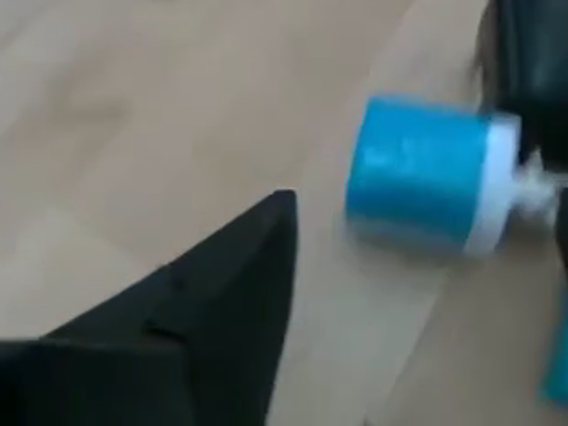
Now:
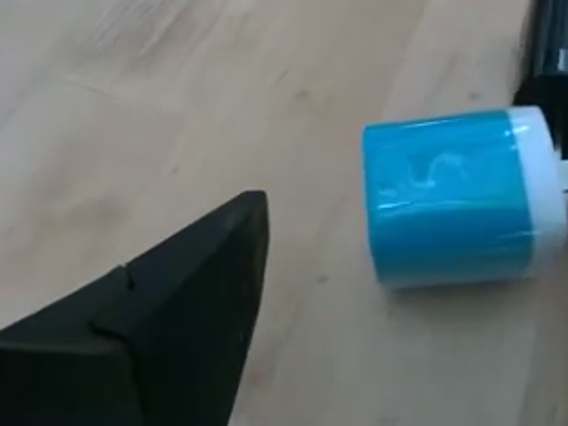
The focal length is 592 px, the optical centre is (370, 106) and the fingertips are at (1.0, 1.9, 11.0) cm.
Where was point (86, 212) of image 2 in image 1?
[94, 108]
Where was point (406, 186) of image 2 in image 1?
[393, 158]
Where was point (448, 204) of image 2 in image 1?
[417, 178]
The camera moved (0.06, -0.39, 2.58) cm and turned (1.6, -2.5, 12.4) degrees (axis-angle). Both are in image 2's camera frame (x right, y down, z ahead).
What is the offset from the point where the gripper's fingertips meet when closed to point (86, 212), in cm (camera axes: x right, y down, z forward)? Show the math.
Match in image 1: (94, 108)
Lens distortion: small
Without the rotation = (94, 108) rotated by (-1.6, 2.5, -12.4) degrees = (133, 180)
Parallax in x = 133 − 86 = 47 px
Pixels from centre = 133 − 370 = -237 px
Depth = (focal length × move right − pixels from centre × move ahead) / parallax = (592 × 0.06 − (-237) × 2.58) / 47 = (35.52 − (-611.46)) / 47 = 646.98 / 47 = 13.8 cm
Right of the camera = (x − centre x) × depth / focal length = (86 − 370) × 13.8 / 592 = -6.6 cm
Down from the camera = (y − centre y) × depth / focal length = (212 − 106) × 13.8 / 592 = 2.5 cm
Offset = (right, down, depth) − fingertips = (-6.6, 2.5, 13.8) − (1.0, 1.9, 11.0) = (-7.6, 0.6, 2.8) cm
Between the fingers? no
